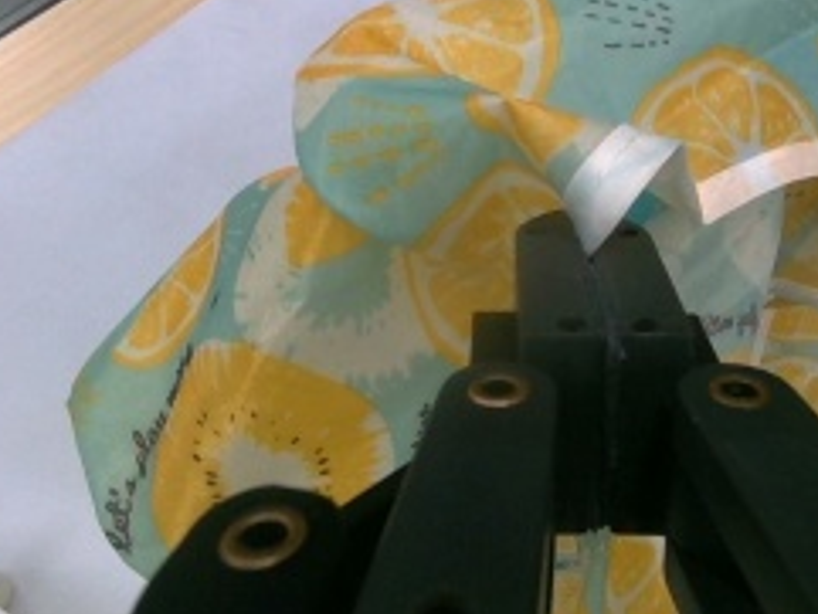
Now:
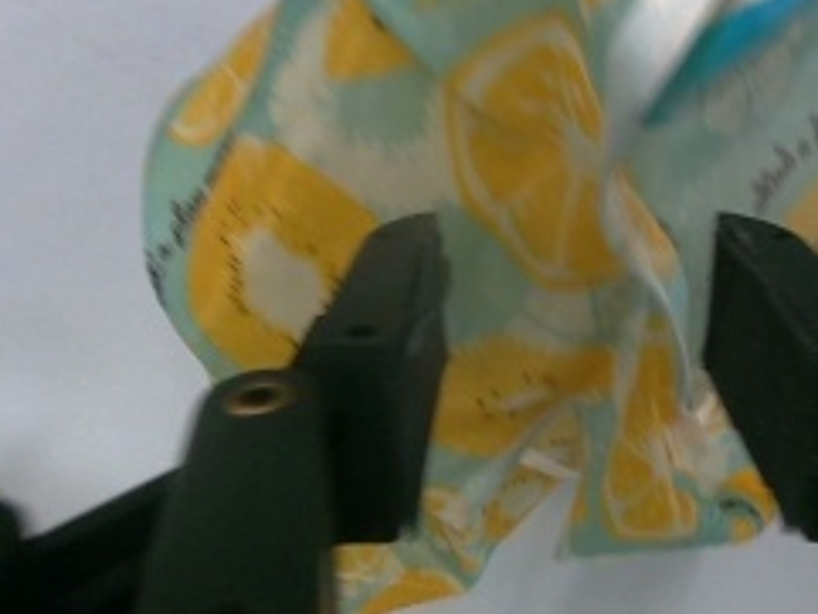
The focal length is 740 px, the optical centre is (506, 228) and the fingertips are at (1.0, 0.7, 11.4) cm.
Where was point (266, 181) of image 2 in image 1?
[236, 384]
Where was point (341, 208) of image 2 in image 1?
[318, 392]
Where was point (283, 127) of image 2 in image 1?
[250, 325]
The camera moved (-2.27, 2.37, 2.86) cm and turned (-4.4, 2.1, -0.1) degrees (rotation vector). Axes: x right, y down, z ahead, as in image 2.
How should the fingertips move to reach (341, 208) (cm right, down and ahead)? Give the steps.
In image 1: (318, 392)
Lens distortion: small
With the camera's turn undone = (318, 392) rotated by (4.4, -2.1, 0.1) degrees = (291, 334)
Disparity in y = 334 - 208 = 126 px
Pixels from centre = 334 - 228 = 106 px
Depth = (focal length * move down - pixels from centre * move ahead) / disparity = (740 * 2.37 - 106 * 2.86) / 126 = (1753.8 - 303.16) / 126 = 1450.64 / 126 = 11.5 cm
Right of the camera = (x - centre x) * depth / focal length = (341 - 506) * 11.5 / 740 = -2.6 cm
Down from the camera = (y - centre y) * depth / focal length = (208 - 228) * 11.5 / 740 = -0.3 cm
Offset = (right, down, depth) - fingertips = (-2.6, -0.3, 11.5) - (1.0, 0.7, 11.4) = (-3.6, -1.0, 0.1) cm
Between the fingers? maybe
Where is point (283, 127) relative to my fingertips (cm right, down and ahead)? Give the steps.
In image 1: (250, 325)
Lens distortion: small
With the camera's turn undone = (250, 325) rotated by (4.4, -2.1, 0.1) degrees = (221, 268)
Disparity in y = 268 - 127 = 141 px
Pixels from centre = 268 - 228 = 40 px
Depth = (focal length * move down - pixels from centre * move ahead) / disparity = (740 * 2.37 - 40 * 2.86) / 141 = (1753.8 - 114.4) / 141 = 1639.4 / 141 = 11.6 cm
Right of the camera = (x - centre x) * depth / focal length = (283 - 506) * 11.6 / 740 = -3.5 cm
Down from the camera = (y - centre y) * depth / focal length = (127 - 228) * 11.6 / 740 = -1.6 cm
Offset = (right, down, depth) - fingertips = (-3.5, -1.6, 11.6) - (1.0, 0.7, 11.4) = (-4.5, -2.3, 0.2) cm
Between the fingers? no
